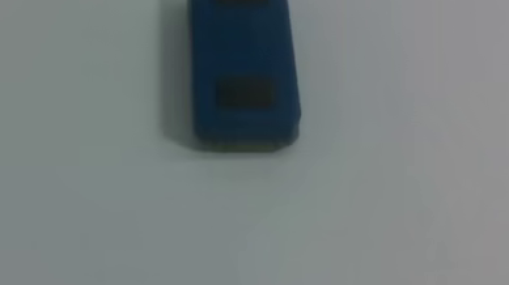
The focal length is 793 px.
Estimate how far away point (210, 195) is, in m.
0.40
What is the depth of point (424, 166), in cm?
40.3
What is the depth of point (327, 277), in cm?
37.5
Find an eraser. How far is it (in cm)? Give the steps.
Position in the image: (242, 58)
Edge pixels: (191, 61), (294, 56)
Size in pixels = √((294 - 191)² + (61 - 56)²) = 103 px
Actual size ≈ 5.5 cm
Depth = focal length × actual size / size in pixels = 793 × 5.5 / 103 = 42.3 cm
